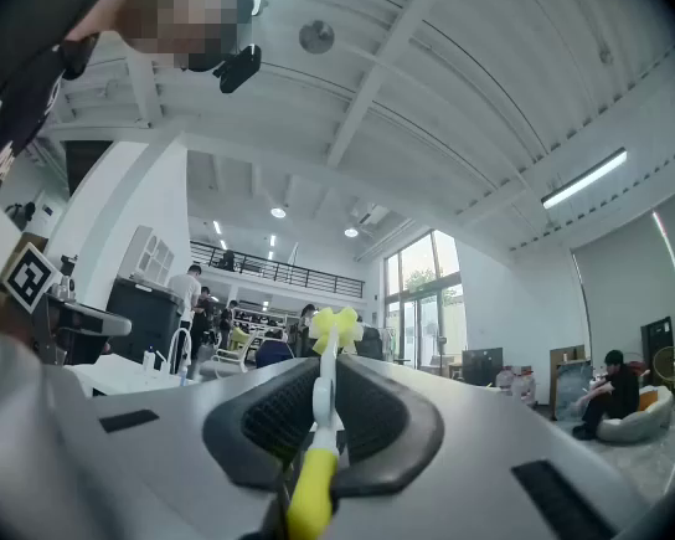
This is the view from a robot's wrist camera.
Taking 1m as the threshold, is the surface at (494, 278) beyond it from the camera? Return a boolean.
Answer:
true
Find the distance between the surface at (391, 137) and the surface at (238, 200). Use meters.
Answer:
7.00
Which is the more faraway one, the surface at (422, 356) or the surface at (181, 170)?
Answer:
surface at (422, 356)
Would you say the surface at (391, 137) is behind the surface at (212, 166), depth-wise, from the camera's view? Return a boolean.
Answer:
false
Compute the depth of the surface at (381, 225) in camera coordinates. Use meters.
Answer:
6.90
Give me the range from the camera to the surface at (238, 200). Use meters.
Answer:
6.64
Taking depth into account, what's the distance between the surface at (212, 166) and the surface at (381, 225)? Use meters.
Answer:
6.49
